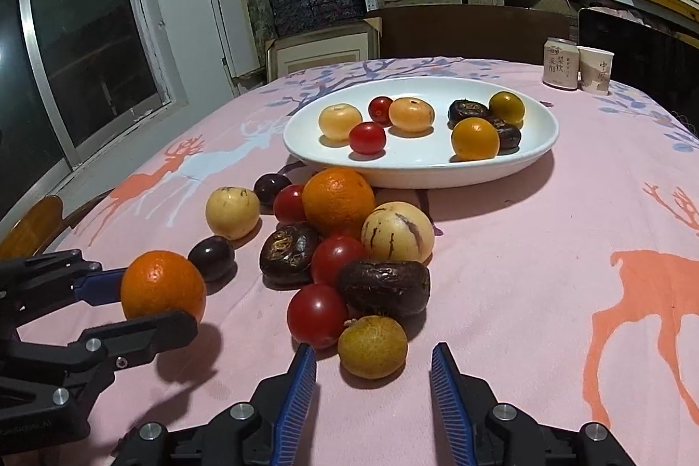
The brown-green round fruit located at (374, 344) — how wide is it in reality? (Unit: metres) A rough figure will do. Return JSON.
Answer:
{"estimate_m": 0.03}
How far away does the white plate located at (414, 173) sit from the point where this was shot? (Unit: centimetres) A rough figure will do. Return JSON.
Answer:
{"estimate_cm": 19}
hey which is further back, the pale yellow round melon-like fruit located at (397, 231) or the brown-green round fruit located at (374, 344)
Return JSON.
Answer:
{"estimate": "pale yellow round melon-like fruit"}
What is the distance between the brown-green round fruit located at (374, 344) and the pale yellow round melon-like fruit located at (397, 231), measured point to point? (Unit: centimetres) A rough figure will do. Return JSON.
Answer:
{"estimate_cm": 6}
